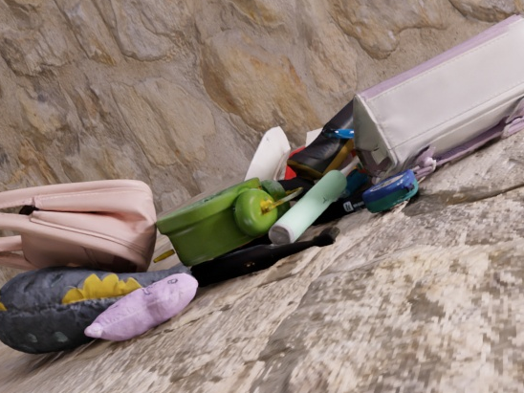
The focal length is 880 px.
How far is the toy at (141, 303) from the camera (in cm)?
82.2
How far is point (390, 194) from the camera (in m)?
0.824
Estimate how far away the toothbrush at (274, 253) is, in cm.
83.8
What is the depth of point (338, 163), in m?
1.156
